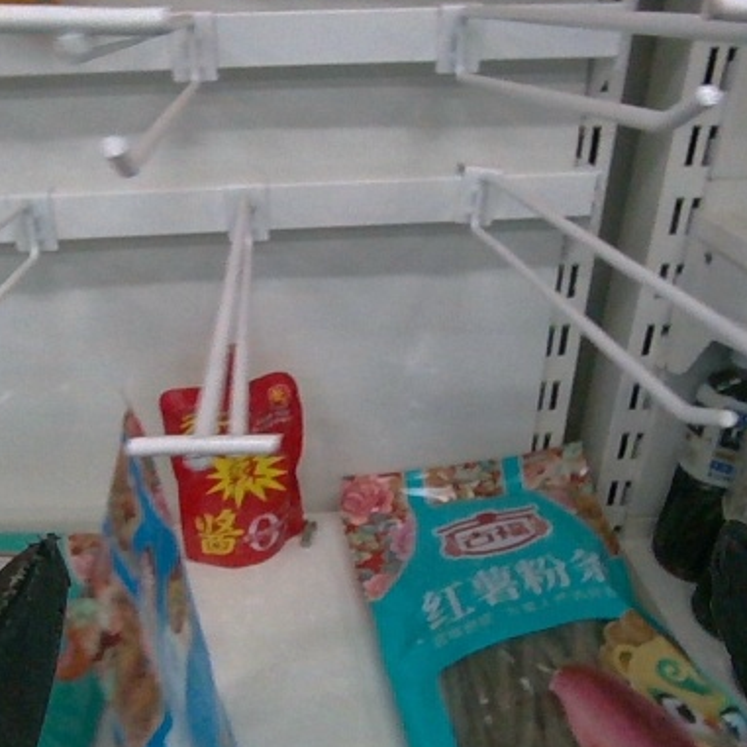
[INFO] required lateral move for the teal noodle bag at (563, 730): right
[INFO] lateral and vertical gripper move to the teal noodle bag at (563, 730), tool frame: right: 12.5 cm / down: 28.9 cm
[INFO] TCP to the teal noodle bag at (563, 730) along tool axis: 19.2 cm
